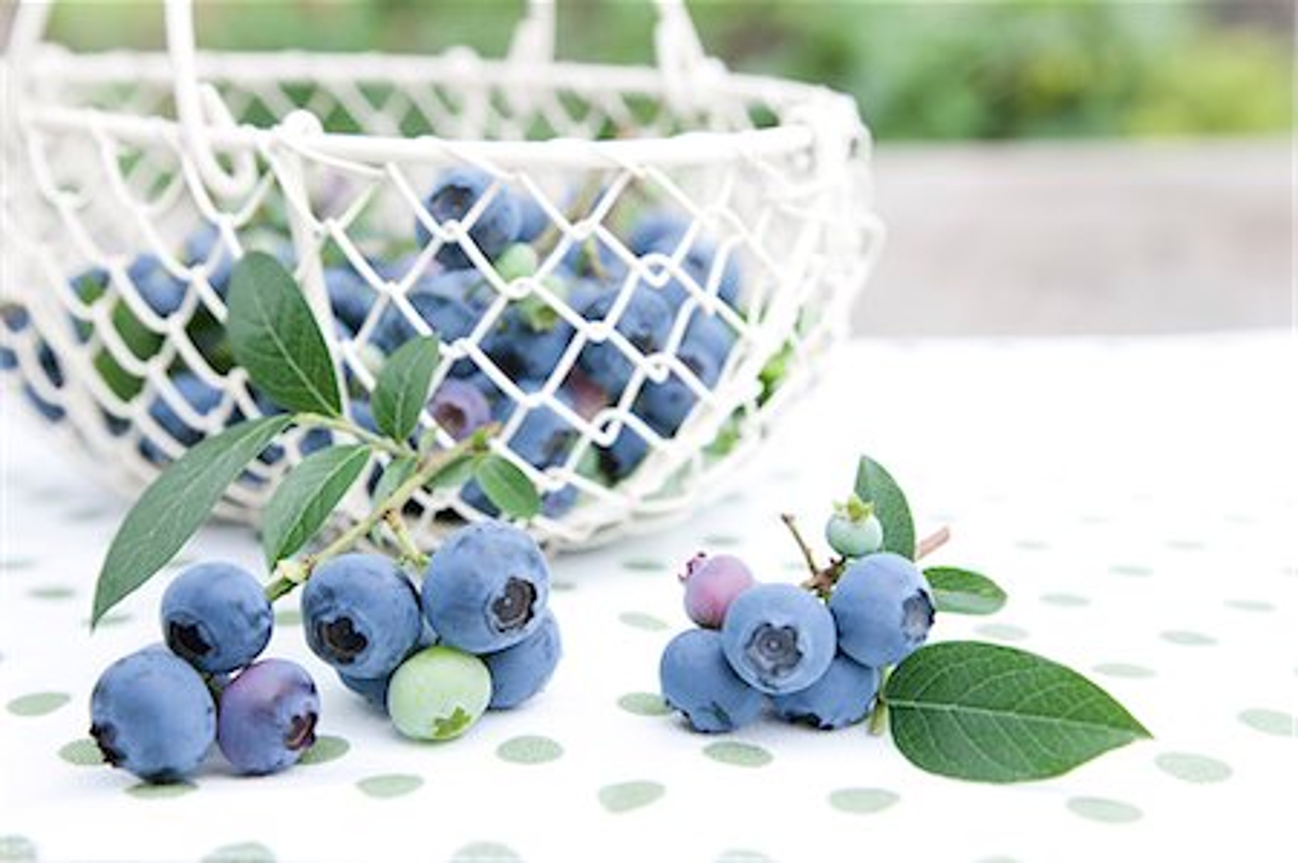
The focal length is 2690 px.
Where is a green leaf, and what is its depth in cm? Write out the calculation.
Location: (999, 714)
Endpoints: (884, 697), (1149, 734)
Size in the image = sqrt((1149 - 884)**2 + (734 - 697)**2) = 268 px
True size ~ 3.4 cm
Distance = focal length * true size / size in the image = 2690 * 3.4 / 268 = 34.1 cm
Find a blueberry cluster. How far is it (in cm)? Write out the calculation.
Location: (794, 636)
Endpoints: (661, 682), (930, 590)
Size in the image = sqrt((930 - 661)**2 + (682 - 590)**2) = 284 px
True size ~ 3.7 cm
Distance = focal length * true size / size in the image = 2690 * 3.7 / 284 = 35.0 cm
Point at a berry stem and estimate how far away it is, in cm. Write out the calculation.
Location: (379, 512)
Endpoints: (266, 596), (497, 425)
Size in the image = sqrt((497 - 266)**2 + (596 - 425)**2) = 287 px
True size ~ 3.7 cm
Distance = focal length * true size / size in the image = 2690 * 3.7 / 287 = 34.7 cm
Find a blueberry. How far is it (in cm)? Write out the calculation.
Location: (154, 717)
Endpoints: (122, 659), (186, 774)
Size in the image = sqrt((186 - 122)**2 + (774 - 659)**2) = 132 px
True size ~ 1.6 cm
Distance = focal length * true size / size in the image = 2690 * 1.6 / 132 = 32.6 cm
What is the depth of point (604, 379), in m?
0.414
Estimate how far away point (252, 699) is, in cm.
33.9
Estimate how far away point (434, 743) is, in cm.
35.4
